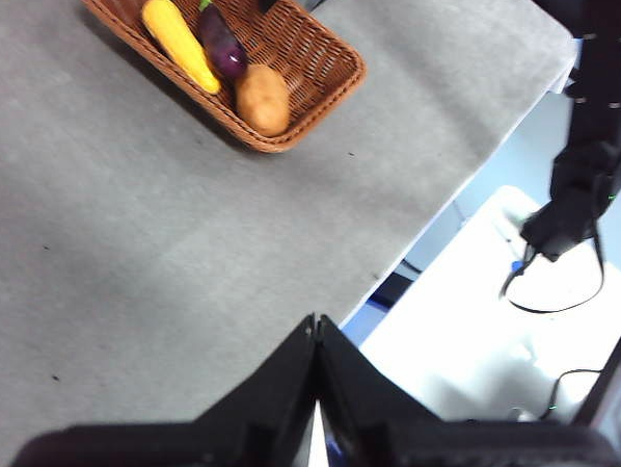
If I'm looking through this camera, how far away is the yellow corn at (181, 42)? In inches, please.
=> 20.7 inches
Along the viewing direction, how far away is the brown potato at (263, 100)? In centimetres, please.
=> 51.4 centimetres
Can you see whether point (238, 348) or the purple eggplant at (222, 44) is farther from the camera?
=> the purple eggplant at (222, 44)
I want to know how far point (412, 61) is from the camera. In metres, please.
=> 0.683 metres
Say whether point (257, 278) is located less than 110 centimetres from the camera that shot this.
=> yes
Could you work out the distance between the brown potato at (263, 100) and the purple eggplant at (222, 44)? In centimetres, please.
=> 7.6 centimetres
